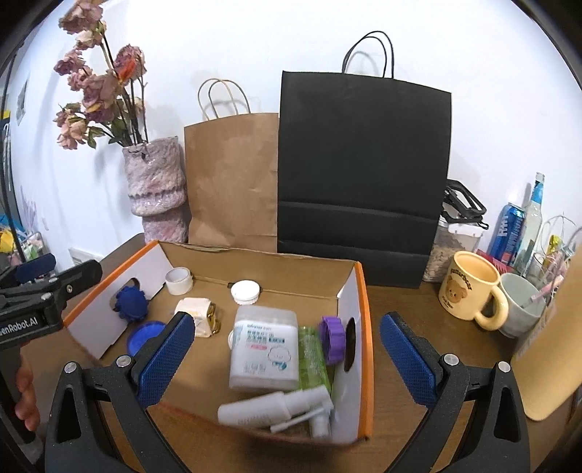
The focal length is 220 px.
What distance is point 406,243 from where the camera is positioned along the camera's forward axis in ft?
1.013

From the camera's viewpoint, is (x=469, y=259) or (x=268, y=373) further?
(x=469, y=259)

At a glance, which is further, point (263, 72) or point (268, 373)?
point (263, 72)

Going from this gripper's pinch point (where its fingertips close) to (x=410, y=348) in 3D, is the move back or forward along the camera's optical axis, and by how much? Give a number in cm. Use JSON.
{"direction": "back", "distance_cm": 5.6}

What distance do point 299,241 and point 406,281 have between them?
19.2 cm

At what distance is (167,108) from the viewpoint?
0.378m

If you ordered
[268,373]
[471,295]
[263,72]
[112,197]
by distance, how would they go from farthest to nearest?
[112,197] > [263,72] > [471,295] > [268,373]

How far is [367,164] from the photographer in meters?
0.276

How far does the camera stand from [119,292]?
0.241 m

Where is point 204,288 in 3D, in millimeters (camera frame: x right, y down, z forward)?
(-131, 65, 333)

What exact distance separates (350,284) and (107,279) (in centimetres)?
32.8

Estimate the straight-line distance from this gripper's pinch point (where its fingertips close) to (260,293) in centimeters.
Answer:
20.7

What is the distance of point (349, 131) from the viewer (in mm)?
262

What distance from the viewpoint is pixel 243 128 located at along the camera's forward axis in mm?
332

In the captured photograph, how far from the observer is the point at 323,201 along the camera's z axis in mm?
313

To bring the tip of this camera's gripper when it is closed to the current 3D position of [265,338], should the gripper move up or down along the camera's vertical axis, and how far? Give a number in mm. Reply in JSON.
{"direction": "down", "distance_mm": 45}

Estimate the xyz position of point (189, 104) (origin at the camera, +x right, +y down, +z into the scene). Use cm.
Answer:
(-20.9, -30.2, 37.0)

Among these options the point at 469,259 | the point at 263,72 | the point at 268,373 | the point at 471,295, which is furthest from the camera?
the point at 263,72

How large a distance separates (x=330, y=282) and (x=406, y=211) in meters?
0.152

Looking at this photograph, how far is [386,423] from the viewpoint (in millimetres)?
151

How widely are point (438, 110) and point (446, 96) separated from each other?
1.15 inches

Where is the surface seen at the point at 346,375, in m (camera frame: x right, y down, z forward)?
(0.053, 0.117, 0.174)

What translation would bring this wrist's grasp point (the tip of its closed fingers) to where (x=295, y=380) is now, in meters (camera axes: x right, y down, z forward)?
(0.005, 0.079, 0.041)

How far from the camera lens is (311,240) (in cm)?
34.1

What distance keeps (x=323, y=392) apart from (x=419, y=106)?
35.0 cm

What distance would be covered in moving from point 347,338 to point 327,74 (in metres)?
0.332

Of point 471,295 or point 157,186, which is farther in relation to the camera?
point 157,186
